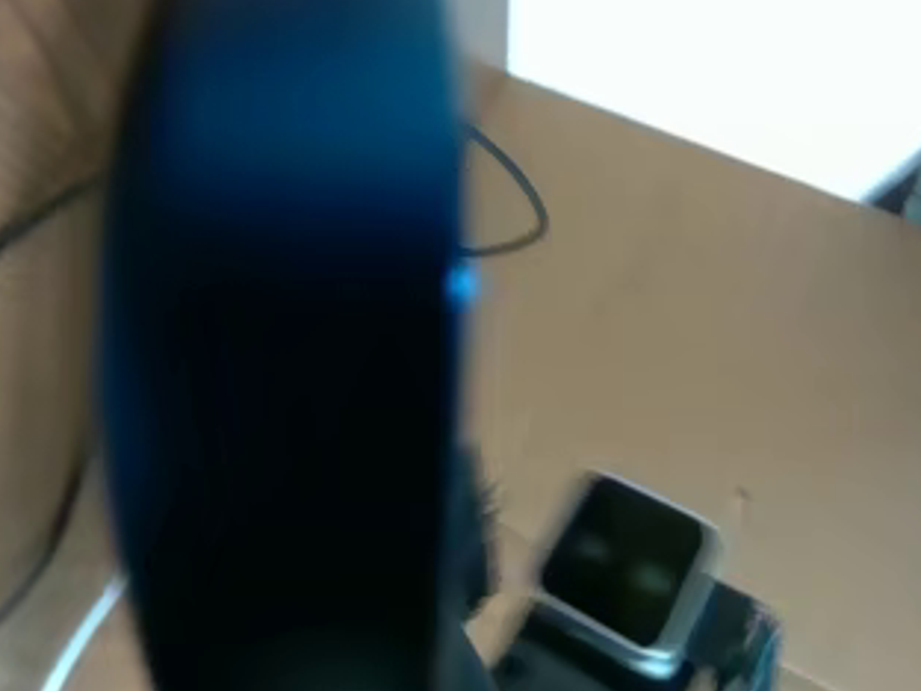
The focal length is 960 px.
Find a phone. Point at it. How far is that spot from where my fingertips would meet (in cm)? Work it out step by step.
Where the fingertips would meet: at (336, 618), depth ≈ 9.5 cm
Phone: at (624, 577), depth ≈ 25.7 cm
Forward = object depth - fingertip depth = 25.7 - 9.5 = 16.2 cm
Right of the fingertips ≈ 7.6 cm
Down from the fingertips ≈ 4.6 cm
Distance = √(forward² + right² + down²) = √(16.2² + 7.6² + 4.6²) = 18.5 cm
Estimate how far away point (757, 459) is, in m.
0.840
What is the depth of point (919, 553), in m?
0.797
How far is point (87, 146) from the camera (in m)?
0.329
